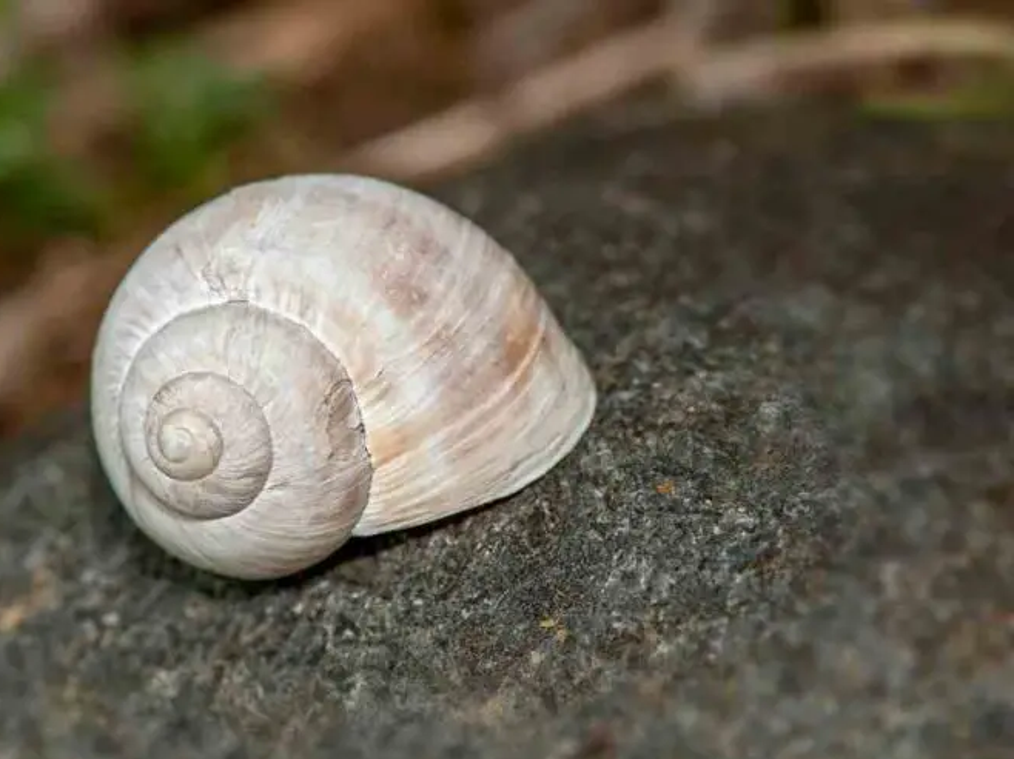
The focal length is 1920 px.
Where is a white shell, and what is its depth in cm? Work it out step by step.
Location: (322, 374)
Endpoints: (91, 407), (567, 342)
Apparent size = sqrt((567 - 91)**2 + (407 - 342)**2) = 480 px
Real size ~ 3.7 cm
Distance = focal length * real size / apparent size = 1920 * 3.7 / 480 = 14.8 cm
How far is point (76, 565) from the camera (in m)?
0.176
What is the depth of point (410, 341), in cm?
14.7
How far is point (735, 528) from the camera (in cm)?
14.2
